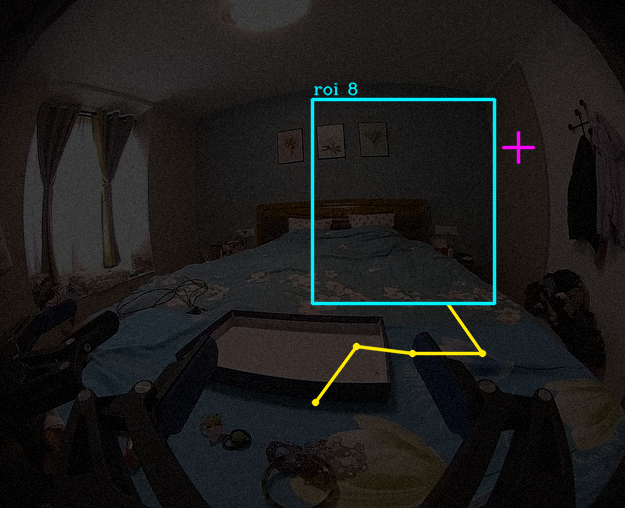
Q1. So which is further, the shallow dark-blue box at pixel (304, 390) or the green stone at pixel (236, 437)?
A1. shallow dark-blue box

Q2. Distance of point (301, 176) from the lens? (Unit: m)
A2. 2.42

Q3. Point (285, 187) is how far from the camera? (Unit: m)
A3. 2.49

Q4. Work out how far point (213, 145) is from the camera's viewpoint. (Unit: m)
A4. 2.58

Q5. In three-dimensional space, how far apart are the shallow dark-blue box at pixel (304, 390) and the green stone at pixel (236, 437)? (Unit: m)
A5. 0.10

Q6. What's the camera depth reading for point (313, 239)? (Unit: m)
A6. 2.08

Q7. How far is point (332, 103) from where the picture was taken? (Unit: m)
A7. 2.15

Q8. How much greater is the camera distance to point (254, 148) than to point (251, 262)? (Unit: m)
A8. 1.07

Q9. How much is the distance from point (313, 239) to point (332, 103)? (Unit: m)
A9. 1.56

